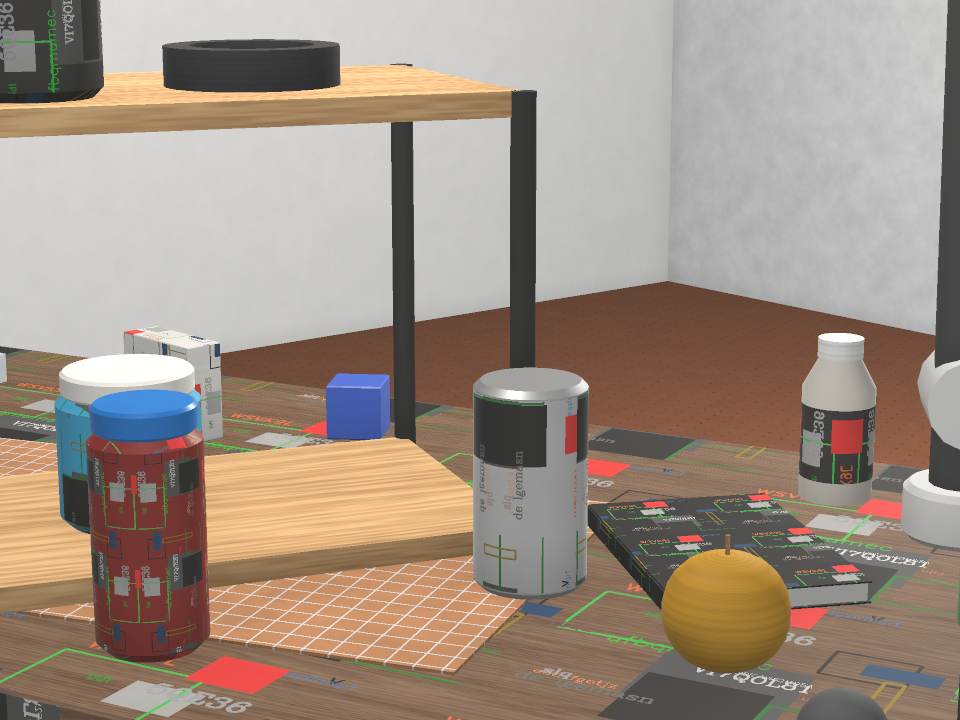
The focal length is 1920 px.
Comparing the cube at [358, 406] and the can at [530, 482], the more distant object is the cube.
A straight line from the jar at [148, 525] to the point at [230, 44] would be 0.350 meters long.
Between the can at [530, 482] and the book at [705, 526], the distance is 0.158 meters.
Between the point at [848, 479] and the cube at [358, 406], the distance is 0.372 meters.
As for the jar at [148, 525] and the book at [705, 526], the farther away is the book.
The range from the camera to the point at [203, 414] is 1.423 meters.
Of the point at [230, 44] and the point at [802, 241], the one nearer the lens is the point at [230, 44].
